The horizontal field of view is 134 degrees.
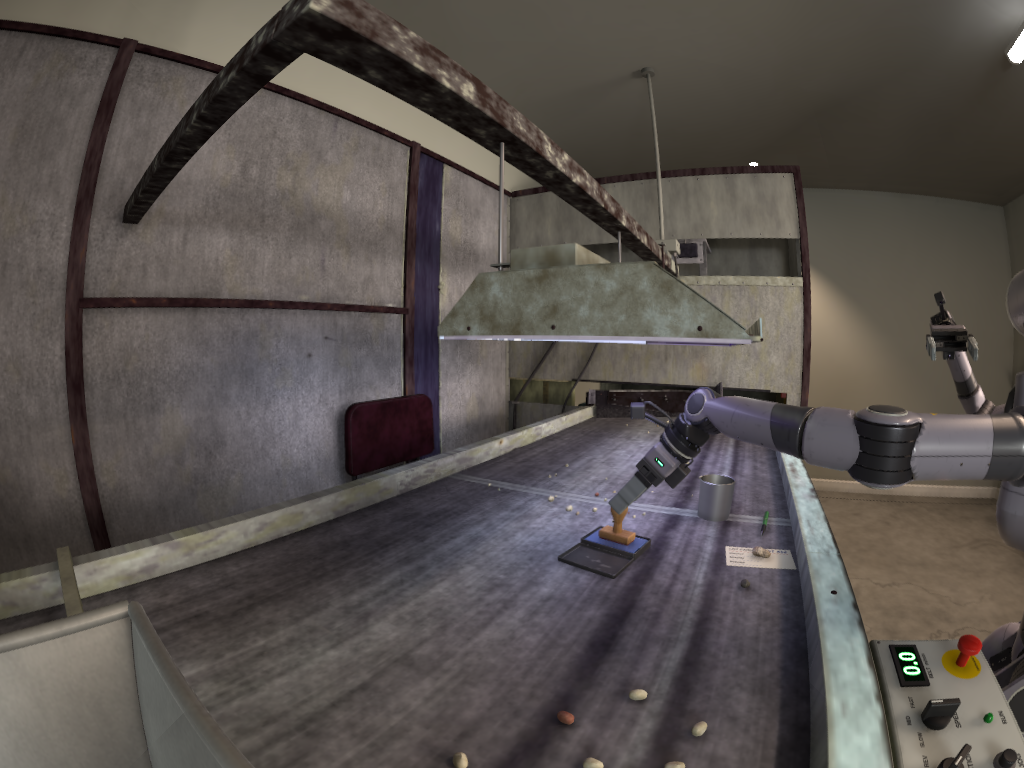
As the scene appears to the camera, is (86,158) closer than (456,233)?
Yes

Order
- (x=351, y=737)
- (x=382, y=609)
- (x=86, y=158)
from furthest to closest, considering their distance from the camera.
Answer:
(x=86, y=158) → (x=382, y=609) → (x=351, y=737)

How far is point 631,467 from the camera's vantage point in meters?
1.241

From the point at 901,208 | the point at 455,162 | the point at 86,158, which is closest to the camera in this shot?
the point at 86,158

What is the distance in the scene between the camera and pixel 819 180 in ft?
8.761

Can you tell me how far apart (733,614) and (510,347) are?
7.027 ft

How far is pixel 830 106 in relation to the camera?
164.3cm

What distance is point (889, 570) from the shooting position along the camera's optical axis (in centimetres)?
163.4

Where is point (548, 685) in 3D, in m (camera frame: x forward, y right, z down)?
(0.391, 0.039, 0.325)

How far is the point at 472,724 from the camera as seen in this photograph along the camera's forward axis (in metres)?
0.332

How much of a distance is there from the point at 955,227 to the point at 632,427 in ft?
11.895

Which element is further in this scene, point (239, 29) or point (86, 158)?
point (239, 29)

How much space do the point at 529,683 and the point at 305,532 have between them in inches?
21.64

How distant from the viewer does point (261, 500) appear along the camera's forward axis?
1.240 metres

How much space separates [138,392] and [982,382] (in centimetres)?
519.0

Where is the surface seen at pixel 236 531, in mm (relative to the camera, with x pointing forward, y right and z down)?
(628, -482, 258)

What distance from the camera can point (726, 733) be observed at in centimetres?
28.8

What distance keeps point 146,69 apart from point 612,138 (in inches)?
105.26

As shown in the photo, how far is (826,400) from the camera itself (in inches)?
117.73

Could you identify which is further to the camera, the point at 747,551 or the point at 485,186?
the point at 485,186

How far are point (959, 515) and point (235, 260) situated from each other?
462.7cm

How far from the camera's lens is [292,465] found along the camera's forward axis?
4.433 ft

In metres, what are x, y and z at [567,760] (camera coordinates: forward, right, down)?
(0.284, 0.049, 0.335)
